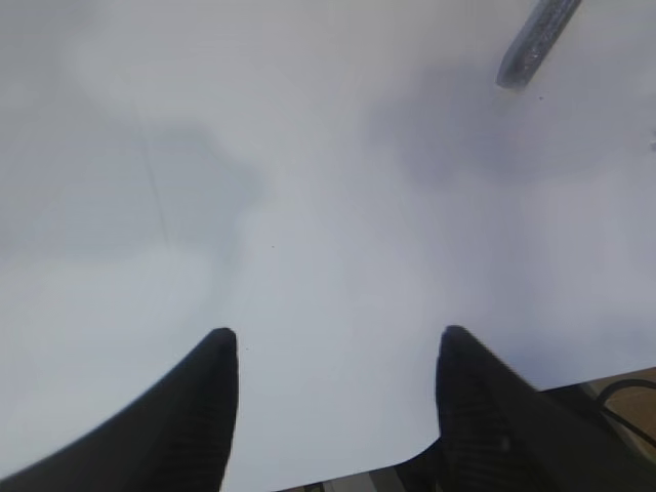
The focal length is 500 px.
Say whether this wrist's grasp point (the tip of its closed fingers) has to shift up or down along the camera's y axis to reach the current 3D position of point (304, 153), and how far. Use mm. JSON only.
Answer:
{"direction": "up", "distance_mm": 73}

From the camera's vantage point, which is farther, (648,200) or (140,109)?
(648,200)

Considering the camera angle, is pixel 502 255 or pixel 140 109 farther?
pixel 502 255

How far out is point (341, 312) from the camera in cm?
27.8

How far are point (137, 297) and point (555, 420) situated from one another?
0.229 metres

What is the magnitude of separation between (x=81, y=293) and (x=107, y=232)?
3.4 cm

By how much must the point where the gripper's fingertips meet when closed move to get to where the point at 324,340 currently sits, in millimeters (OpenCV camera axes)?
(-4, 30, 157)

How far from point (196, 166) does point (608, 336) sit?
10.00 inches

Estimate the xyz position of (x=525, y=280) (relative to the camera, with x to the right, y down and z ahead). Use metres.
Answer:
(0.113, 0.029, 0.290)

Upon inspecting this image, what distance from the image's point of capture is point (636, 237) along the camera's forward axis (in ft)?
0.977

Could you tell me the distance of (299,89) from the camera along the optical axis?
0.271m

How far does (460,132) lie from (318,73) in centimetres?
8.6

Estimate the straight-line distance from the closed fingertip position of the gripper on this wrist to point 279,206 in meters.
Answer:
0.160

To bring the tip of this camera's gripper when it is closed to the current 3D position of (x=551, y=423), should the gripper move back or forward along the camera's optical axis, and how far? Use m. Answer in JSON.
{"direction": "back", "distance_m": 0.043}

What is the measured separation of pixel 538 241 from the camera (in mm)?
290

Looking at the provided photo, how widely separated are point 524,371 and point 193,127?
0.229 metres

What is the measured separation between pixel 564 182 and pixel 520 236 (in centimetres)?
4.0

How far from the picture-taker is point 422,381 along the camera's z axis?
28.5cm

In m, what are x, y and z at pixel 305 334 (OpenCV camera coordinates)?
(-0.012, 0.058, 0.276)

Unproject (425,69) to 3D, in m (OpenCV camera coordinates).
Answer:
(0.054, -0.088, 0.279)

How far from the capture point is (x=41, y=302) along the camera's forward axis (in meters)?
0.259

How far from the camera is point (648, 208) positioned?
0.298m

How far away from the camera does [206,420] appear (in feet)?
0.309

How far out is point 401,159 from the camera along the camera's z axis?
27.9cm

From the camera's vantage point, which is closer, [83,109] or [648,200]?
[83,109]
